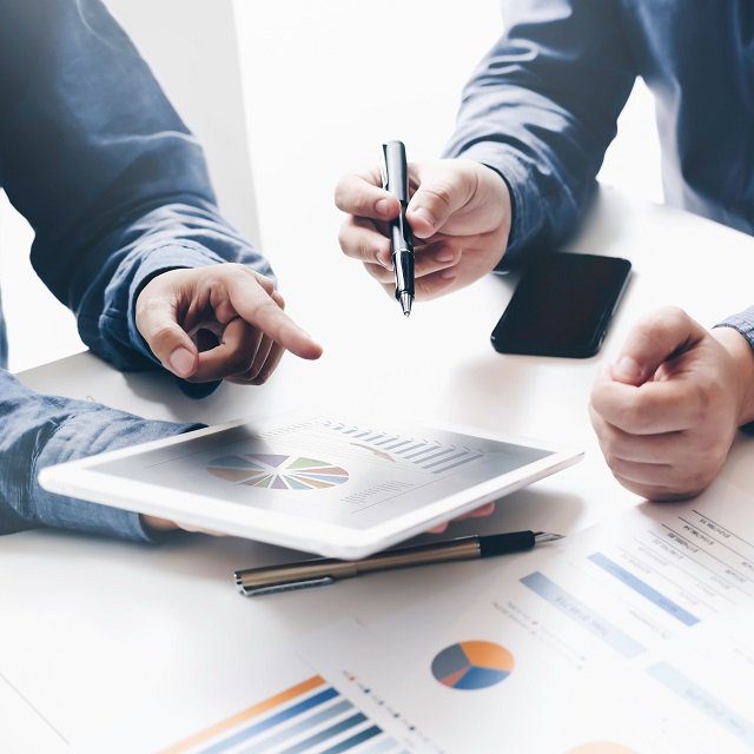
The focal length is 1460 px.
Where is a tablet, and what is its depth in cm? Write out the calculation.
Location: (312, 477)
Endpoints: (44, 482), (581, 454)
Apparent size = sqrt((581 - 44)**2 + (482 - 454)**2) = 538 px
Physical size ~ 23.7 cm
Depth = focal length * physical size / apparent size = 1460 * 23.7 / 538 = 64.3 cm
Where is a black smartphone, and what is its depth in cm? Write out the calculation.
Location: (562, 305)
Endpoints: (495, 349), (629, 262)
Apparent size = sqrt((629 - 495)**2 + (349 - 262)**2) = 160 px
Physical size ~ 9.6 cm
Depth = focal length * physical size / apparent size = 1460 * 9.6 / 160 = 87.6 cm
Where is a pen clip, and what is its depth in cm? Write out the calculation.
Location: (284, 587)
Endpoints: (238, 590), (333, 580)
Apparent size = sqrt((333 - 238)**2 + (590 - 580)**2) = 96 px
Physical size ~ 4.1 cm
Depth = focal length * physical size / apparent size = 1460 * 4.1 / 96 = 62.4 cm
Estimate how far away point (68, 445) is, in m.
0.71
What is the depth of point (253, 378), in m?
0.82
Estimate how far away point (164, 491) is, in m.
0.62
